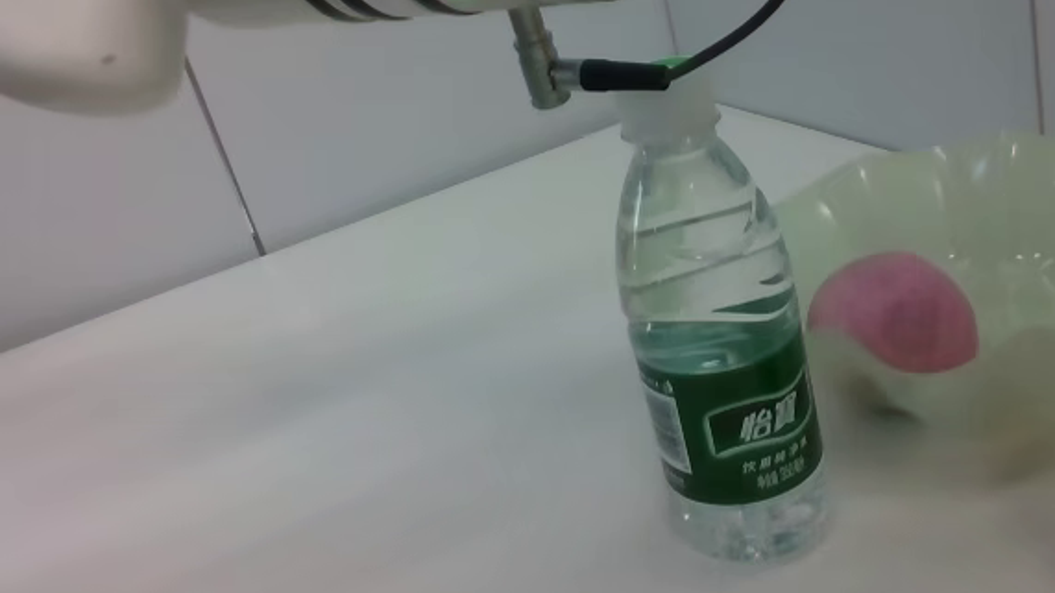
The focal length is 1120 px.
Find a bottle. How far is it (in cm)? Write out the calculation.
Location: (708, 294)
Endpoints: (632, 340), (798, 301)
Apparent span = √((798 − 632)² + (340 − 301)²) = 171 px
Real span ≈ 5.7 cm
Depth = focal length × real span ÷ apparent span = 1120 × 5.7 ÷ 171 = 37.3 cm
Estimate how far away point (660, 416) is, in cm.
38.5
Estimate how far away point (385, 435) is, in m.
0.543
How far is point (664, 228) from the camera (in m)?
0.360
